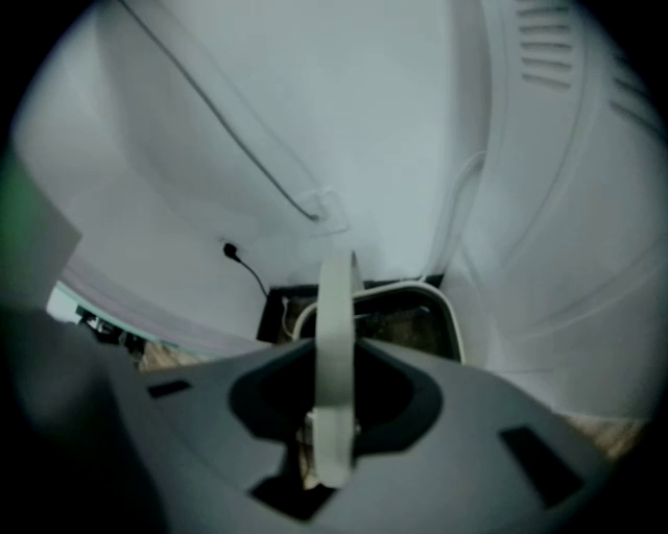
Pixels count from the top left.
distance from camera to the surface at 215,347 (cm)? about 36.4 cm
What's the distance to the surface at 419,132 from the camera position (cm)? about 14.0 cm
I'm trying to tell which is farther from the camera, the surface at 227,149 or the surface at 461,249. the surface at 461,249
